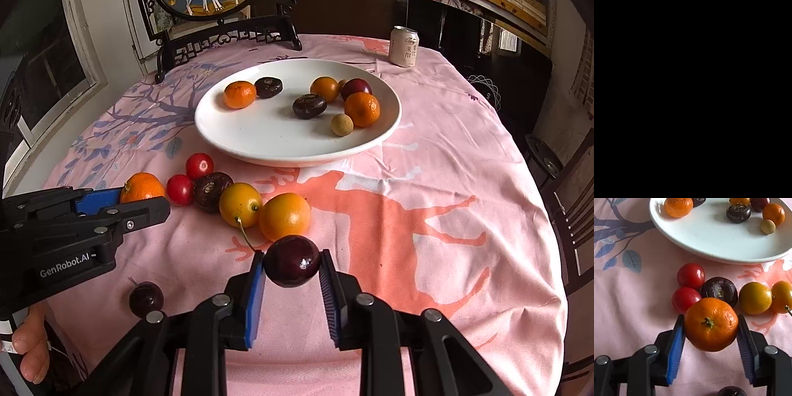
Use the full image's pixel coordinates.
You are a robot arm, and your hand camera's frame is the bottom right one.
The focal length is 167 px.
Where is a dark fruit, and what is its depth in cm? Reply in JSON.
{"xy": [719, 289], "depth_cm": 17.9}
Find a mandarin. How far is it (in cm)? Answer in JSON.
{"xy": [711, 324], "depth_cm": 10.0}
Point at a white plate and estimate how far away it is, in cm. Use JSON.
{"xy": [710, 245], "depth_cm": 22.9}
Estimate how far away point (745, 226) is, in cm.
26.5
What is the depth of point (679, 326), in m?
0.100
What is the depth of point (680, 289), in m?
0.168
